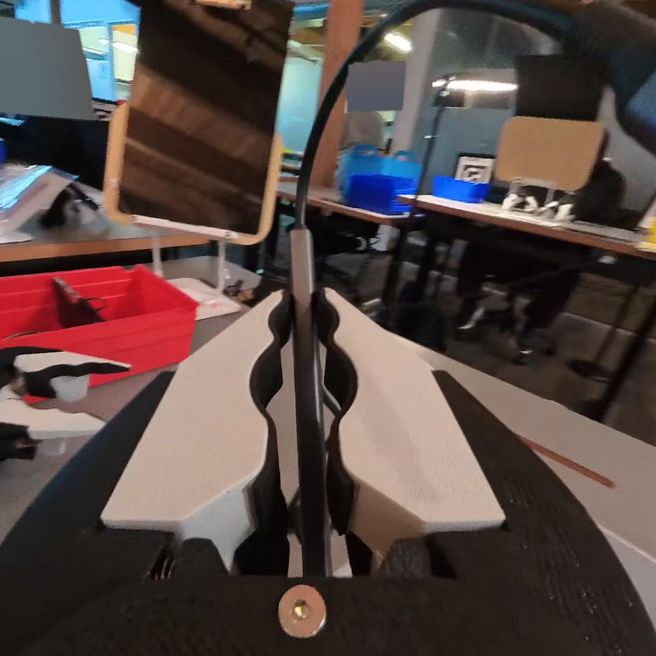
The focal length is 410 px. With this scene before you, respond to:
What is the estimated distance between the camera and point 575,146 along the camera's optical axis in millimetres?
1537

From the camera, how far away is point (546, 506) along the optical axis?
2.70 inches

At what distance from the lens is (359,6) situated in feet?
9.446

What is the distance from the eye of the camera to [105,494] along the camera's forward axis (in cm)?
6.6

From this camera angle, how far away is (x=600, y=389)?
8.028 ft

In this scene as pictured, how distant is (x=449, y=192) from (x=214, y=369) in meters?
2.285

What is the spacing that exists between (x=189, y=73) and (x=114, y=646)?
0.926m

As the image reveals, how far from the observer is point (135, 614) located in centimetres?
4.8

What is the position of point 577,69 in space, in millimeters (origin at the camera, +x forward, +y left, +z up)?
(1380, -804, 846)

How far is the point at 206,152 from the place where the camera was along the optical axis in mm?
782

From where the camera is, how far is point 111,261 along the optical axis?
101.5 cm

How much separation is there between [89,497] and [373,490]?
4.8 centimetres

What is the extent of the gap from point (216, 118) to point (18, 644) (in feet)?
2.861

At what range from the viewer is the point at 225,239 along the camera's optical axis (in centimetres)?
78.9

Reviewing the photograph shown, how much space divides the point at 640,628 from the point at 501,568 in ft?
0.054

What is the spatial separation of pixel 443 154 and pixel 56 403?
13.619 ft

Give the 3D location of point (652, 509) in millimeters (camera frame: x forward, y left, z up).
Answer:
(535, -403, -227)

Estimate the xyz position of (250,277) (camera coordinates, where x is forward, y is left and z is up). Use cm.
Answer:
(109.6, 21.6, 14.0)
